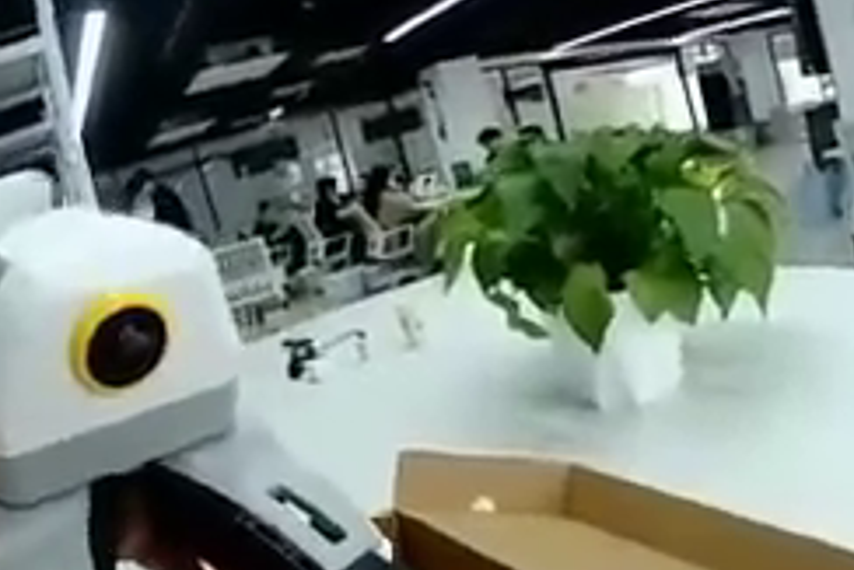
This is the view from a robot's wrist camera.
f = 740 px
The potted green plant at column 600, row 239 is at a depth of 67.1 cm.
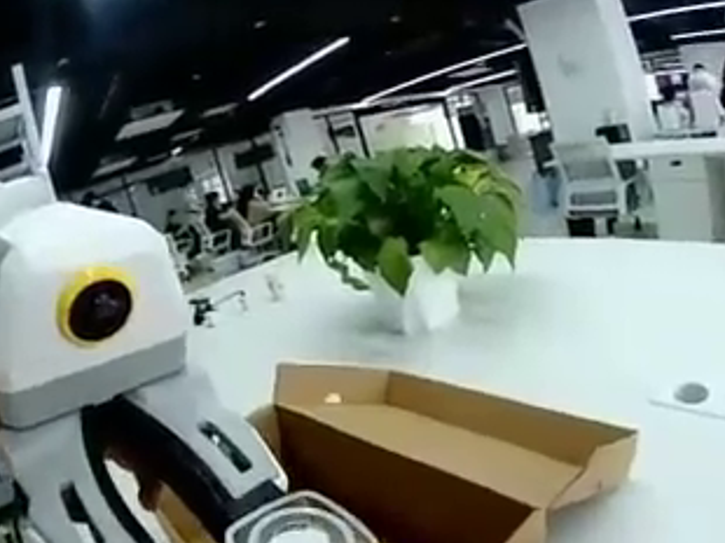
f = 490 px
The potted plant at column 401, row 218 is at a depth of 66.8 cm.
